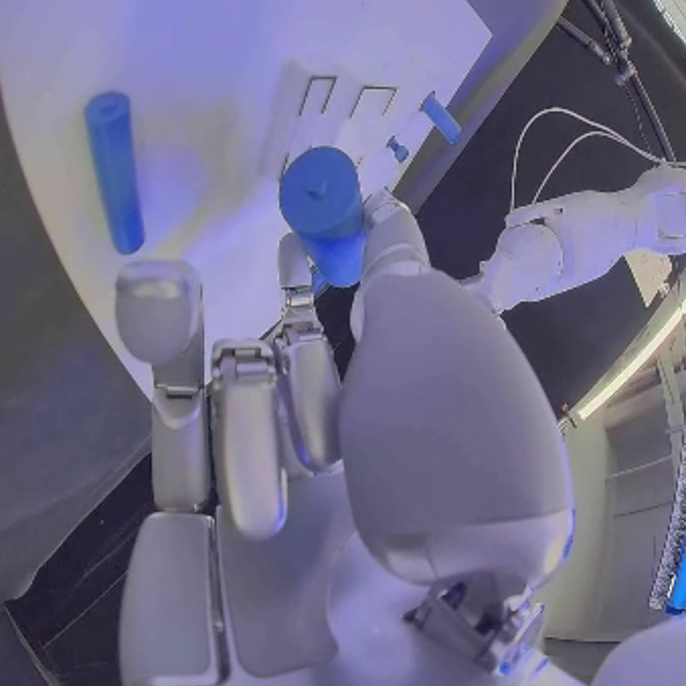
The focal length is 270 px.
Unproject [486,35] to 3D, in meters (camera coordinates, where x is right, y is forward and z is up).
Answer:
(0.152, 0.189, 0.259)

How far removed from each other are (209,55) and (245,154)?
53 millimetres

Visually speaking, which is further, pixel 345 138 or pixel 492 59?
pixel 492 59

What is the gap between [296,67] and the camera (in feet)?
0.33

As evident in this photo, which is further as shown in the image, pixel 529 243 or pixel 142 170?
pixel 529 243

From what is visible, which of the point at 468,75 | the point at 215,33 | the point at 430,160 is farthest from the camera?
the point at 430,160

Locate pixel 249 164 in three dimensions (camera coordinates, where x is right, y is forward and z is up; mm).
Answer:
(-51, 128, 75)

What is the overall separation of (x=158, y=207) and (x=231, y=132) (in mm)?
43

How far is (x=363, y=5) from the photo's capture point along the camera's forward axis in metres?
0.09

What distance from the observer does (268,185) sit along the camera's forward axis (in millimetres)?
154

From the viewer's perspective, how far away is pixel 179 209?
111 millimetres

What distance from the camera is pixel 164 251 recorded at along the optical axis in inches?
4.85

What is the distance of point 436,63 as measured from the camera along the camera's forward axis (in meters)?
0.18

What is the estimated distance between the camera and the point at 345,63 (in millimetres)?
117

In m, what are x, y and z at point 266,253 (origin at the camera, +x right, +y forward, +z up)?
(-0.066, 0.222, 0.060)

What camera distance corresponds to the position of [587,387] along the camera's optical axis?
34.13 inches

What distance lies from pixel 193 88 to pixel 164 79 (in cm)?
1.2

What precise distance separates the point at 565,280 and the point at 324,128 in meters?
0.37

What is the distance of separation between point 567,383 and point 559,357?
116mm

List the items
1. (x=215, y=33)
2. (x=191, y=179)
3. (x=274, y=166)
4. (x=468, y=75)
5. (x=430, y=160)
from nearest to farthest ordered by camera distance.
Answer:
(x=215, y=33) → (x=191, y=179) → (x=274, y=166) → (x=468, y=75) → (x=430, y=160)

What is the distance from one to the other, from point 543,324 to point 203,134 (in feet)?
3.70

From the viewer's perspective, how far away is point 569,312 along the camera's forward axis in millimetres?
812

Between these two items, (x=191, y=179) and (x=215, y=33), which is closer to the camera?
(x=215, y=33)
